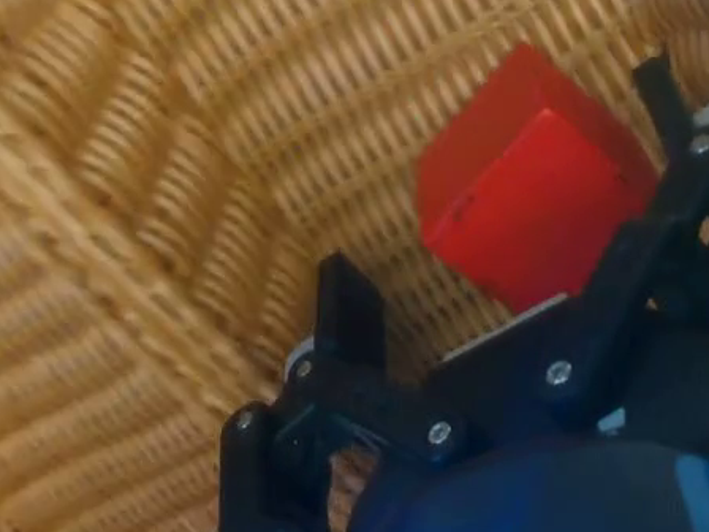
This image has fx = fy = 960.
**Estimate the distance from the camera to the spot at pixel (x=144, y=276). I need it in millimetres.**
274 mm

**Give a pixel on the basket wall, and its distance along the optical axis in millimetres. Not visible? Then just say "N/A".**
(x=108, y=155), 272 mm

**Where along the depth axis is the spot at pixel (x=149, y=516), counting from the camera, in millimetres?**
417 mm

